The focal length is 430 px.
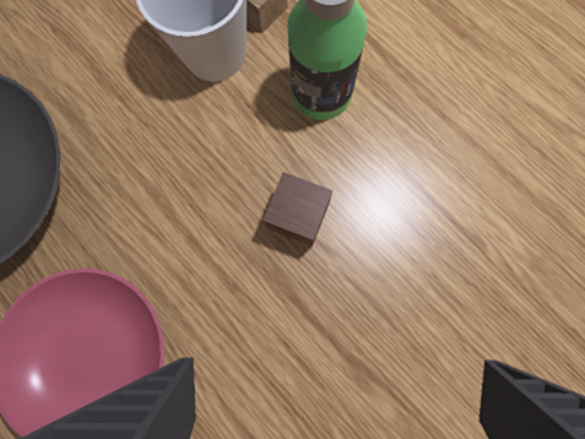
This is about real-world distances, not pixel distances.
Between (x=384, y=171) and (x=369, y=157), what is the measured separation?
0.02 metres

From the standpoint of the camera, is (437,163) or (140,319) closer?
(140,319)

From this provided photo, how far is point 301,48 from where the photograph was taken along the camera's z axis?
27.1 centimetres

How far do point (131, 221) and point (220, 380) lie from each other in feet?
0.47

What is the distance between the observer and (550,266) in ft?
1.09

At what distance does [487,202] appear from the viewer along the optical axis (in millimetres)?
343

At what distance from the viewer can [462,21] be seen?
14.67 inches

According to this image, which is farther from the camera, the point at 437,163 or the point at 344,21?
the point at 437,163

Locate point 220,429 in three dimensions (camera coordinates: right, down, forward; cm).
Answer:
(-5.3, 15.5, 31.8)

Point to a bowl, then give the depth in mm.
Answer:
(71, 346), 329 mm

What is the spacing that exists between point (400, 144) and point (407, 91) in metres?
0.05

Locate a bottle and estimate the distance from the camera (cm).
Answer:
[325,54], 26.8 cm

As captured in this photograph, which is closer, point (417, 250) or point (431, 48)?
point (417, 250)

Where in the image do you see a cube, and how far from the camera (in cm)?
(297,209), 30.8 cm

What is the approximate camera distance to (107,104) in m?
0.37

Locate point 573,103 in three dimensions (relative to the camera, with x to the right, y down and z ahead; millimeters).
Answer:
(231, -95, 356)

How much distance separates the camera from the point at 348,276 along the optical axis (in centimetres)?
33.6

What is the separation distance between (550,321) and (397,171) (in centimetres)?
16.1

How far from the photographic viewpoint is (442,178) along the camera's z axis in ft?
1.14

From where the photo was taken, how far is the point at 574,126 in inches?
13.88

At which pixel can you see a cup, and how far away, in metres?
(205, 47), 0.305 metres
